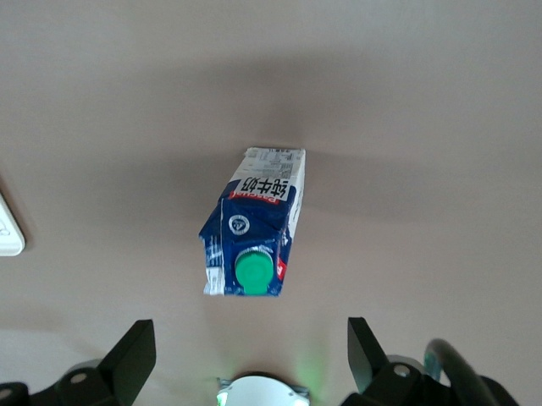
Depth difference? the spot at pixel [218, 392] vs. the printed paper milk at [252, 222].
About 17.0 inches.
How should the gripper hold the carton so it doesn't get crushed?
Gently, by its sides
Is the gap between the camera and the spot at pixel [158, 301] smaller than 10 inches? Reply YES or NO.
NO.
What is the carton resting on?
A plain, pale flat surface
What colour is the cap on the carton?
Green
